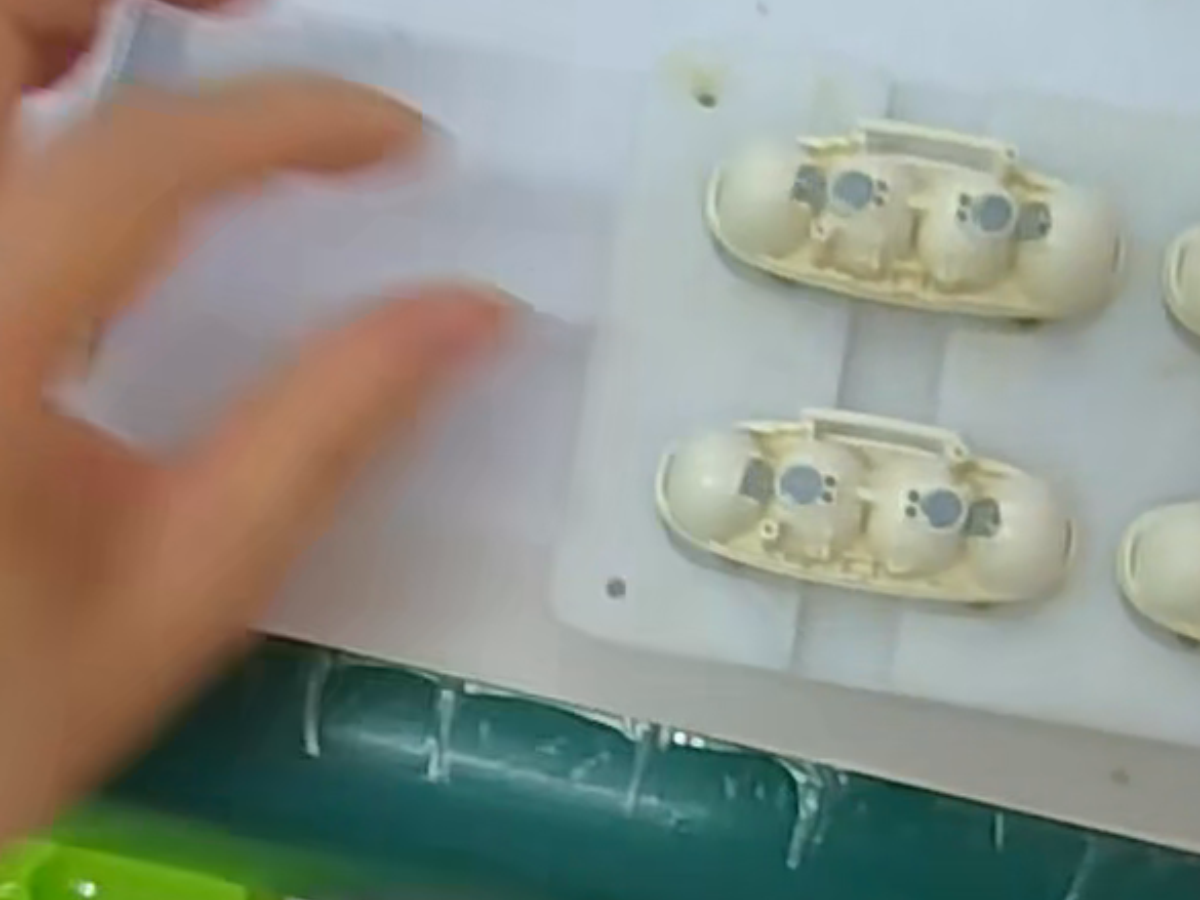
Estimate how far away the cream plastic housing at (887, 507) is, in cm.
22.2
